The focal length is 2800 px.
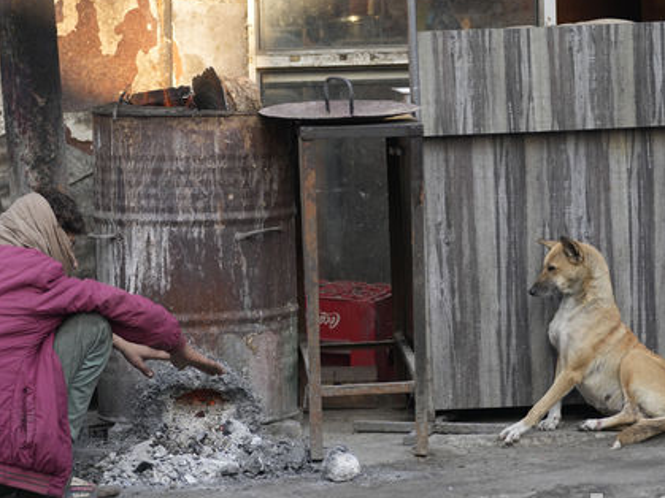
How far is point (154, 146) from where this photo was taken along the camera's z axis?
12757mm

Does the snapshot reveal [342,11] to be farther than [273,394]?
Yes

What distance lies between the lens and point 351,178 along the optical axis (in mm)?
16062

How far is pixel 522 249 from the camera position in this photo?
43.9 ft

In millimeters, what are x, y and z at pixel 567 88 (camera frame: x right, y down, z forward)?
(1102, -756, 13125)

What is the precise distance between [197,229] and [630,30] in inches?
87.8

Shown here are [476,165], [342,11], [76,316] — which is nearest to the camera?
[76,316]

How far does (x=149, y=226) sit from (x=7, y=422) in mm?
2371

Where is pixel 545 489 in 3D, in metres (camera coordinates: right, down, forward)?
(0.86, 0.97, 11.31)

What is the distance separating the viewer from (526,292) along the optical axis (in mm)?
13458

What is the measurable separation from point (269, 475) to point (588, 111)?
95.5 inches

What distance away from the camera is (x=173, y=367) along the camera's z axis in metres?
12.7

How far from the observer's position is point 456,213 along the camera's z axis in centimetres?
1333

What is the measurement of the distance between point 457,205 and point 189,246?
1.35 m

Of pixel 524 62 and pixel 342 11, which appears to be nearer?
pixel 524 62

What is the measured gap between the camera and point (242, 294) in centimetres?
1302

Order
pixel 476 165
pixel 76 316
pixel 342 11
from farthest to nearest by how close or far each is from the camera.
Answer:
pixel 342 11
pixel 476 165
pixel 76 316

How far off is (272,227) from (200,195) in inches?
18.3

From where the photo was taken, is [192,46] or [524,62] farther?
[192,46]

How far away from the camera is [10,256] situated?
11.0 m

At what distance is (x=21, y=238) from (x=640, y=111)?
3.40 m

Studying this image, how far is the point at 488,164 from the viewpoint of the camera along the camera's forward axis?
13.3m

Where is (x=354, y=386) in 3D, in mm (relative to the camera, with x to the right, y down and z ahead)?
(97, 603, 12295)
